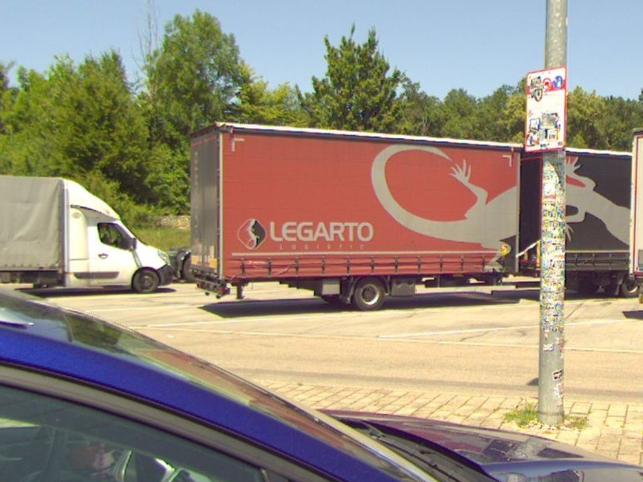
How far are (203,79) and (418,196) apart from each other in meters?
31.3

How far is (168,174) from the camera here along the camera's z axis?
137 ft

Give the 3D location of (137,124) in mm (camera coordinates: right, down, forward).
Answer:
(-8307, -5146, 39645)

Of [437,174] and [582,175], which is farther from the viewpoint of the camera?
[582,175]

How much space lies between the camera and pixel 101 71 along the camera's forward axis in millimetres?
45758

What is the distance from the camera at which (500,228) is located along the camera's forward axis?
20519 millimetres

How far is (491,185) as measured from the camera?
2032 cm

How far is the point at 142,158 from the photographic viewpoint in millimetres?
40629

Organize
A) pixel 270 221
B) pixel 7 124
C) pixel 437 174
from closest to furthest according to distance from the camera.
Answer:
pixel 270 221 < pixel 437 174 < pixel 7 124

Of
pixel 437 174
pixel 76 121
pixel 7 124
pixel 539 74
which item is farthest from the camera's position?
pixel 7 124

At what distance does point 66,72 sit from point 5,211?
18.9 m

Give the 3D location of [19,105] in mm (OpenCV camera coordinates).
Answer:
(-15879, -6944, 46976)

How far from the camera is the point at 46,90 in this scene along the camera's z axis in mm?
45589

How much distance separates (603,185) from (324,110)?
2475cm

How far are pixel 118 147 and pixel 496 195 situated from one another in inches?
901

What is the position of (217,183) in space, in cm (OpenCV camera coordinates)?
(-212, -116, 1786)

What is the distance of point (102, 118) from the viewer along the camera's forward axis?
3904cm

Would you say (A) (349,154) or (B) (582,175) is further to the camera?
(B) (582,175)

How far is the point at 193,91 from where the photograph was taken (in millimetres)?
42937

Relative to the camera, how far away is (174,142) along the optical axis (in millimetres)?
42989

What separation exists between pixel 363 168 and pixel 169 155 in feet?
83.1

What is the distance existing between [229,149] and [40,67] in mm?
32577

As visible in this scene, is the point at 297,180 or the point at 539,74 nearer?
the point at 539,74
